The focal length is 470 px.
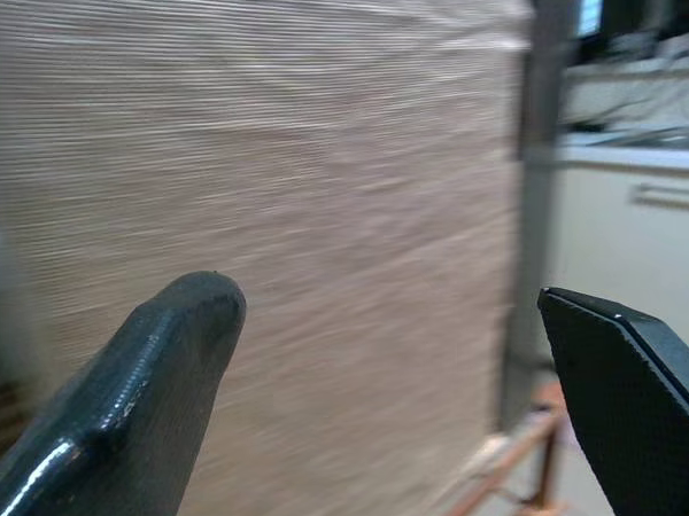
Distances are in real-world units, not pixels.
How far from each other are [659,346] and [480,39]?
268mm

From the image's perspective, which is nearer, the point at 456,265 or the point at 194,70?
the point at 194,70

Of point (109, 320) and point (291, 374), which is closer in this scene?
point (109, 320)

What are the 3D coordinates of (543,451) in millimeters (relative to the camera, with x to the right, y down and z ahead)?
(246, 239, 572)

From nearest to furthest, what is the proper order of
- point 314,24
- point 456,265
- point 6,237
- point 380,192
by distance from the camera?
1. point 6,237
2. point 314,24
3. point 380,192
4. point 456,265

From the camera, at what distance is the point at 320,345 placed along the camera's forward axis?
0.859 ft

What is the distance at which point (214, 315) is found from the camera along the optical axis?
0.086 metres

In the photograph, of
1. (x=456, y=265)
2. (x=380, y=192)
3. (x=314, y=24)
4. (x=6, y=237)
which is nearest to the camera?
(x=6, y=237)

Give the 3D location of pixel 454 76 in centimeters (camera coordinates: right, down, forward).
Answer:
(6.6, -11.0, 28.0)

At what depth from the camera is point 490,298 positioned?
1.206 ft

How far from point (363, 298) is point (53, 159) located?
0.554 feet

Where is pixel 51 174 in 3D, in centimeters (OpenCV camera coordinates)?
(-10.4, -3.0, 16.5)

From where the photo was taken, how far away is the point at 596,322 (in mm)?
80

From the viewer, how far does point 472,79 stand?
29.2 centimetres

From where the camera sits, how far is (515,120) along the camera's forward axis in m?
0.334

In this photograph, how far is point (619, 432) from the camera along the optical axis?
72mm

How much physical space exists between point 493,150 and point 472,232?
5.9 centimetres

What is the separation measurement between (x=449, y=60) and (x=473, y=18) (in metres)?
0.033

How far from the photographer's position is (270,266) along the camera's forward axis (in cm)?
22.8

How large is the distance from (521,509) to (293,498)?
45.6 cm

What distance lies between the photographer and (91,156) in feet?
0.557

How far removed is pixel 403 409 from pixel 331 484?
0.069 meters

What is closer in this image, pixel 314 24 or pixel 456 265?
pixel 314 24
